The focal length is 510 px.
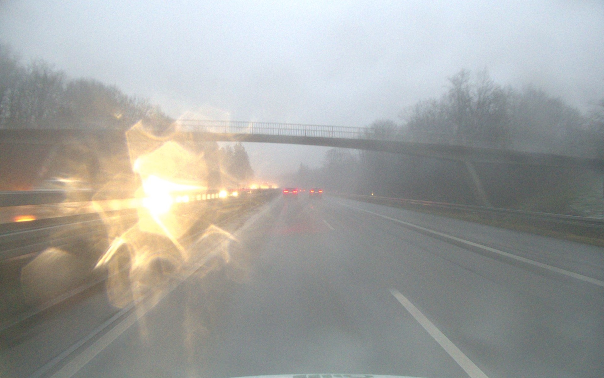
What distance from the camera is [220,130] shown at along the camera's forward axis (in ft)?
138

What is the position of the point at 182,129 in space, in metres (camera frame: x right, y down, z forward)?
(-10.33, -4.44, 42.17)

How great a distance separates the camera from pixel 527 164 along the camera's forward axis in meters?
44.1

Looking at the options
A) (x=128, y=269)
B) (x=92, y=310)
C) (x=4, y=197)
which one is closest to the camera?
(x=92, y=310)

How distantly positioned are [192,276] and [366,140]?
3482 centimetres

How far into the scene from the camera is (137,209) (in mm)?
13601

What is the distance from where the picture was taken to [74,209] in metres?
9.62

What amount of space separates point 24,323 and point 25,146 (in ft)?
138

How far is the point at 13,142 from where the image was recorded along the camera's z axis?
42.2m

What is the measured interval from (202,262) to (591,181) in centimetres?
4216

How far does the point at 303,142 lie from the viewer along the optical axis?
4301cm

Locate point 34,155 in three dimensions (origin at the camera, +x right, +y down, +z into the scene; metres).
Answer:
(-22.55, -2.42, 42.01)

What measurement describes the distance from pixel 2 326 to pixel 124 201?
24.8 ft

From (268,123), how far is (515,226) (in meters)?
24.4

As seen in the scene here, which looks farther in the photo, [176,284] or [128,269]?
[128,269]

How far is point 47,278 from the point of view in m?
7.17

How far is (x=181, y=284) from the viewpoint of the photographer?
27.0ft

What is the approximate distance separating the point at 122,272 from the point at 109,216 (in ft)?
9.77

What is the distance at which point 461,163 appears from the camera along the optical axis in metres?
44.5

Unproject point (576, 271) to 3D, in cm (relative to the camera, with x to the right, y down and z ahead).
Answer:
(532, 160, 1003)

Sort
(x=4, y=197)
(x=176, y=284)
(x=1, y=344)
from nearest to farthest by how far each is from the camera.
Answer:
1. (x=1, y=344)
2. (x=4, y=197)
3. (x=176, y=284)

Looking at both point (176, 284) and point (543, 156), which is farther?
point (543, 156)
